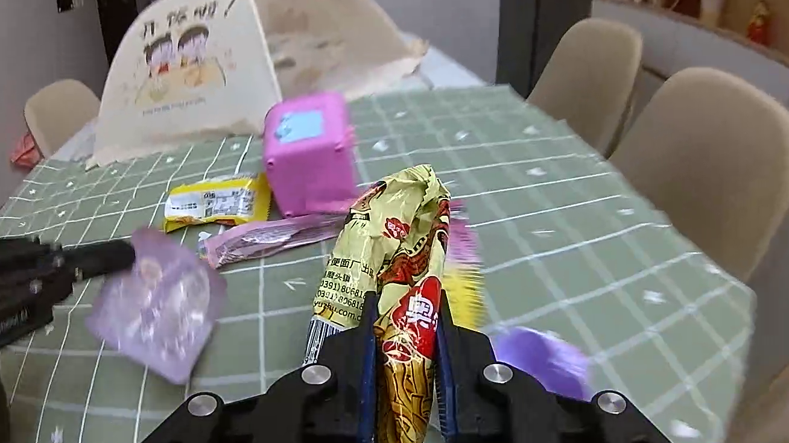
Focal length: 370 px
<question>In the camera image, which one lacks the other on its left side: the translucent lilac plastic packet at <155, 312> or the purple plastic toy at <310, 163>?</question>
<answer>the translucent lilac plastic packet</answer>
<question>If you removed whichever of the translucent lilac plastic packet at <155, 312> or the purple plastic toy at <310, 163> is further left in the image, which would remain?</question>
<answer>the purple plastic toy</answer>
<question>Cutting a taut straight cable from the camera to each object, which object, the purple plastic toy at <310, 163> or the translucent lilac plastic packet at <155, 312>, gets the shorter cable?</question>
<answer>the translucent lilac plastic packet</answer>
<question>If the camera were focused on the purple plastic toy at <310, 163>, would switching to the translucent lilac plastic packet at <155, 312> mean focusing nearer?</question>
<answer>yes</answer>
